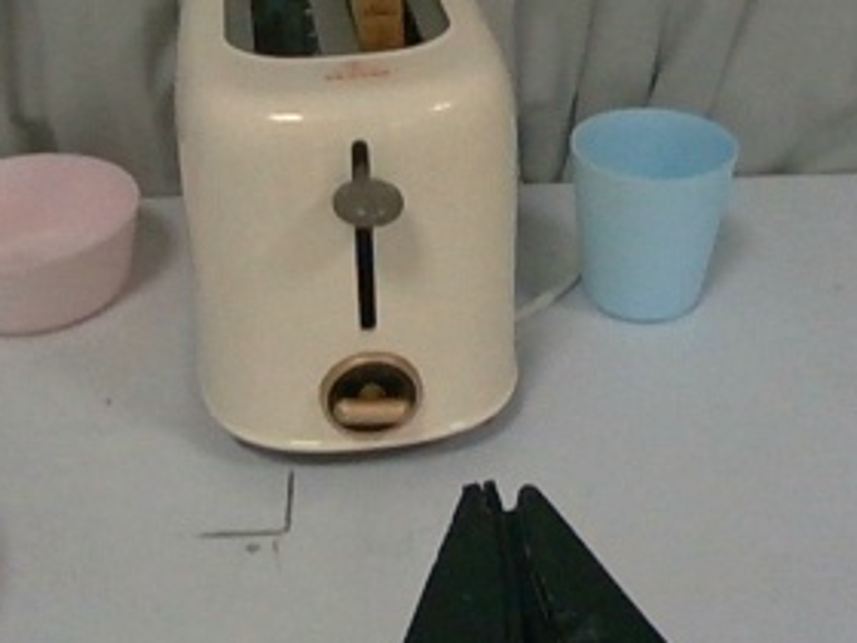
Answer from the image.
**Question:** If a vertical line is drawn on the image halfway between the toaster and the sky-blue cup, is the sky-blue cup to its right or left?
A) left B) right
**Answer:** B)

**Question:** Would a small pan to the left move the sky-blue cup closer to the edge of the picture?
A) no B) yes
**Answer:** B)

